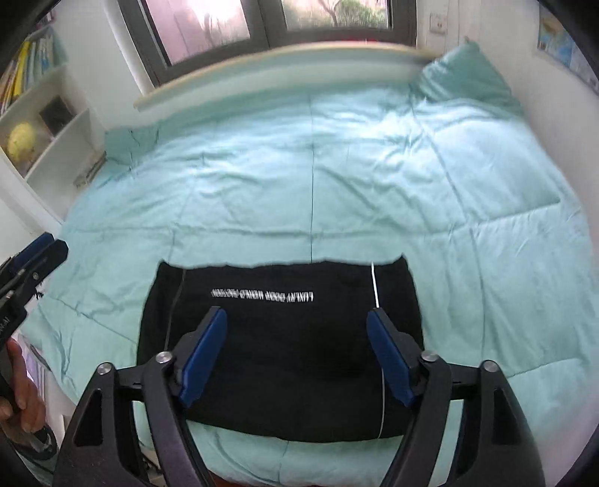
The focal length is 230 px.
Is there a bed in view? Return a boolean.
True
How far away from the viewer does the spot at (477,220) sit (inches)? Reply in plain English.
About 15.4 inches.
Where in the image do you see a black garment, and how far from the camera (in inches)?
(281,345), 14.1 inches
